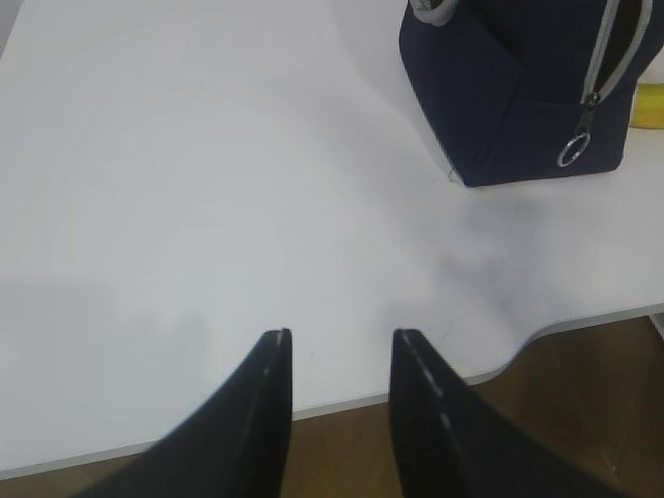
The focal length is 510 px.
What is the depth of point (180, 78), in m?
0.570
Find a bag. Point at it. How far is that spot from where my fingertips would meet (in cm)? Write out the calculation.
Where the fingertips would meet: at (343, 382), depth ~ 12.0 cm
Bag: at (499, 92), depth ~ 38.7 cm
Ahead = object depth - fingertip depth = 38.7 - 12.0 = 26.7 cm
Right of the fingertips ~ 12.4 cm
Down from the fingertips ~ -14.0 cm
Distance = sqrt(ahead**2 + right**2 + down**2) = sqrt(26.7**2 + 12.4**2 + (-14.0)**2) = 32.6 cm
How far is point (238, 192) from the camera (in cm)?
46.3
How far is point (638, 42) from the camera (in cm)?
35.2
